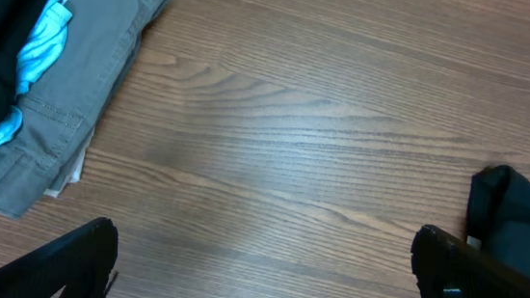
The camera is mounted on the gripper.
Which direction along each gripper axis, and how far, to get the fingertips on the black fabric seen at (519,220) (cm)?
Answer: 28.8 right, 18.0 down, 20.0 forward
